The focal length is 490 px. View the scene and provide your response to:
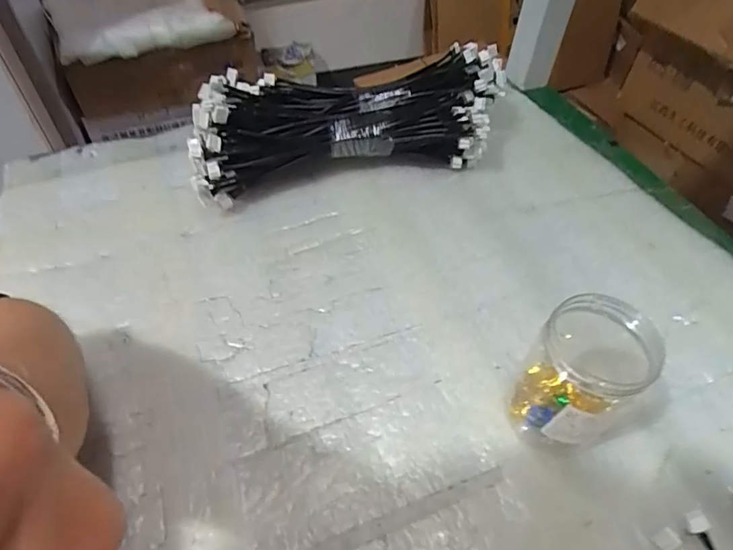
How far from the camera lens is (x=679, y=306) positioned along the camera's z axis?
0.378 metres

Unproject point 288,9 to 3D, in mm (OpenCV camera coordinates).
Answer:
(-259, -886, 1621)

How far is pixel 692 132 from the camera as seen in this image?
1359 mm

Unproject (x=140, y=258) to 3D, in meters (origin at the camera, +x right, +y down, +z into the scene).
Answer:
(-0.180, -0.013, 0.388)

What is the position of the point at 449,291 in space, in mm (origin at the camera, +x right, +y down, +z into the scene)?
(64, 13, 378)

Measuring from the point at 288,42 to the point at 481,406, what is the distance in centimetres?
173.2

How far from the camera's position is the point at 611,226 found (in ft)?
1.421

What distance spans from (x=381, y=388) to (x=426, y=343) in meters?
0.049

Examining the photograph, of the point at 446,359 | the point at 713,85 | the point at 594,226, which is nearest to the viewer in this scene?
the point at 446,359

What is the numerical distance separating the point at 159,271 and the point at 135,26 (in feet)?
3.723

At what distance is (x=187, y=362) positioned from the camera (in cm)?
33.0

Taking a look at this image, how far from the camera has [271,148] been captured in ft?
1.378

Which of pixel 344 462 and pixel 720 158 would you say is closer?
pixel 344 462

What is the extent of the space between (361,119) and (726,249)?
1.123ft

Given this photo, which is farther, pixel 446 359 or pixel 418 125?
pixel 418 125

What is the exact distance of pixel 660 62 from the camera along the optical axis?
4.467ft

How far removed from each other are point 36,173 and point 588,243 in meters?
0.507

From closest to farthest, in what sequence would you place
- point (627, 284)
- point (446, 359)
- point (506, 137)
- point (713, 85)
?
1. point (446, 359)
2. point (627, 284)
3. point (506, 137)
4. point (713, 85)

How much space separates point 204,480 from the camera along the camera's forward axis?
0.284 metres

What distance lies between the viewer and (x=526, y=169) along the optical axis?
481 mm

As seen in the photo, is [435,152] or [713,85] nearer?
[435,152]

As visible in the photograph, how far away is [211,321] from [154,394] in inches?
2.50

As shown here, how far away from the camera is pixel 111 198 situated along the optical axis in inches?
17.17
